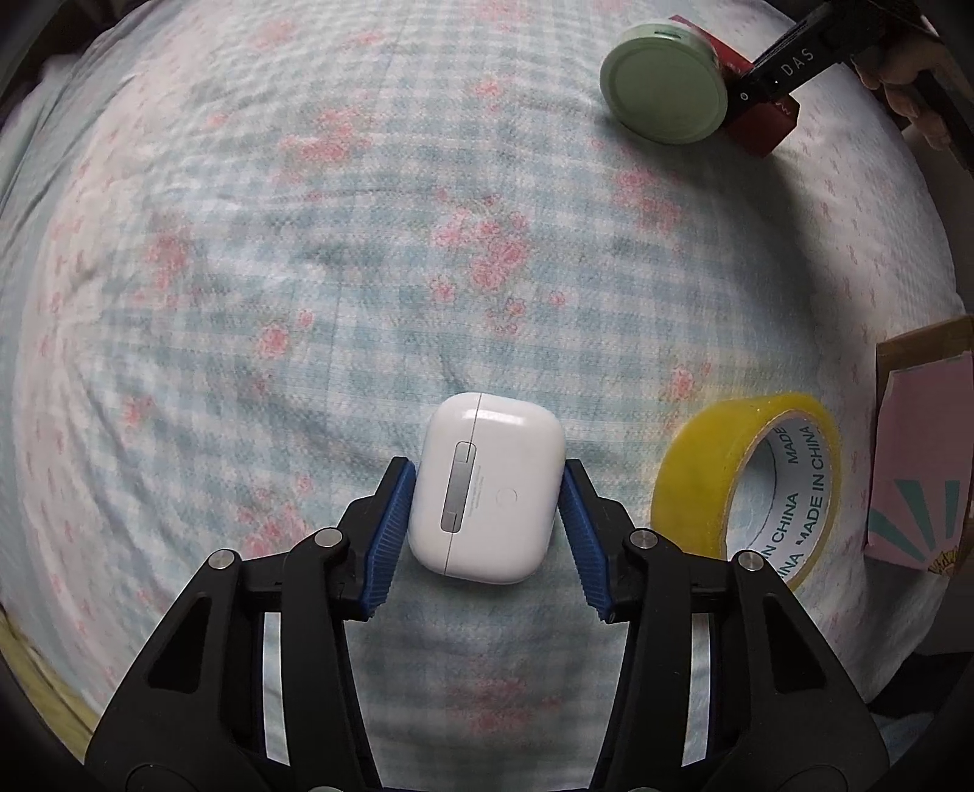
(1) How distant is the white earbud case at (488,479) from the yellow tape roll at (711,449)? Use a full sentence.
Solution: The white earbud case at (488,479) lies at a distance from the yellow tape roll at (711,449) of about 8.6 cm.
(2) Tell me the width of the white earbud case in the real world. Use a full sentence.
Solution: Side to side, the width of the white earbud case is about 4.1 cm.
(3) Give me the depth of the white earbud case. Use a full sentence.
Solution: Relative to the camera, the white earbud case sits at a depth of 10.1 cm.
